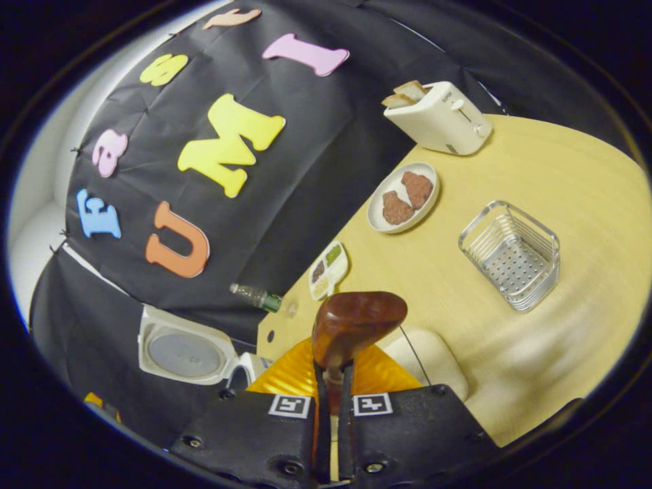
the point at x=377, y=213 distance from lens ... 539 mm.
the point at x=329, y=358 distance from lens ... 89 mm.
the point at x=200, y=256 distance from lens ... 803 mm.
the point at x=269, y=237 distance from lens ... 793 mm.
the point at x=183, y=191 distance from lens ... 688 mm.
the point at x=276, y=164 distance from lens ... 677 mm.
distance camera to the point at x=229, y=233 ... 777 mm.
